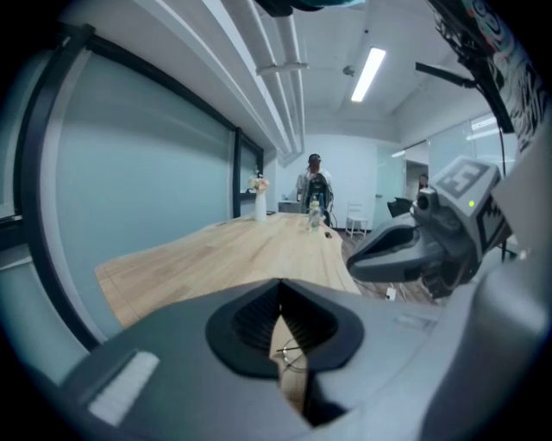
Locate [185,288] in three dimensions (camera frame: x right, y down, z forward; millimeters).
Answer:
(-216, 169, 246)

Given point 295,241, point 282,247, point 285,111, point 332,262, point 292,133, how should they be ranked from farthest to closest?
point 292,133
point 285,111
point 295,241
point 282,247
point 332,262

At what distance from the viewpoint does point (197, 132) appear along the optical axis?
36.96 inches

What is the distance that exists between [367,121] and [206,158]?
4192 millimetres

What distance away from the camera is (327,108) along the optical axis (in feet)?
9.528

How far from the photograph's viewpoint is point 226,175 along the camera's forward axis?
1.480 metres

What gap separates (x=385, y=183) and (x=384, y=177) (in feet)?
0.550

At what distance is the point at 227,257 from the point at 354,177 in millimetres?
3615

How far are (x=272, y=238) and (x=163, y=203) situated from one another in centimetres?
81.6

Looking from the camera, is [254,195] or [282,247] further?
[254,195]

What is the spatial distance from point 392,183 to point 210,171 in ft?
13.455

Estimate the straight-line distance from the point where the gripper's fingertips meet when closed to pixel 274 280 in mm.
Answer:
11

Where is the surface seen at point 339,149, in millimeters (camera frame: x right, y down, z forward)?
(1659, -1796, 3045)

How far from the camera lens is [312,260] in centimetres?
41.4

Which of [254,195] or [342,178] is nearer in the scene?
[254,195]

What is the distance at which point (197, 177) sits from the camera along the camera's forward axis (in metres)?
1.043

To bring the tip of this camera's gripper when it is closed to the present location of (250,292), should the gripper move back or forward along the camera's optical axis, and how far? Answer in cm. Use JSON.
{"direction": "back", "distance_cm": 2.7}

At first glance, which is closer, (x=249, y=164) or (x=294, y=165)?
(x=249, y=164)

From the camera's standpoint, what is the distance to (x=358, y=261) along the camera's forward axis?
130 millimetres

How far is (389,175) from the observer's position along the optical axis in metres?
2.765

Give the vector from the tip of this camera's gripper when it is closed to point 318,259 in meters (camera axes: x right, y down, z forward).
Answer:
(0.134, 0.093, 0.309)

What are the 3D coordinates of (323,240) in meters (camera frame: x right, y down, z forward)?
(0.222, 0.116, 0.603)

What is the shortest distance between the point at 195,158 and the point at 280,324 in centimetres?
129.2

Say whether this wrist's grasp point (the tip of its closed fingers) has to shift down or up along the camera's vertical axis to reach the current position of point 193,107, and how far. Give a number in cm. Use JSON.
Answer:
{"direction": "up", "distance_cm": 101.7}

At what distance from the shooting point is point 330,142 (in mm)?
3073

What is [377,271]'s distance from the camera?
4.22 inches

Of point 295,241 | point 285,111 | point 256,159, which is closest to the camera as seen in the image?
point 295,241
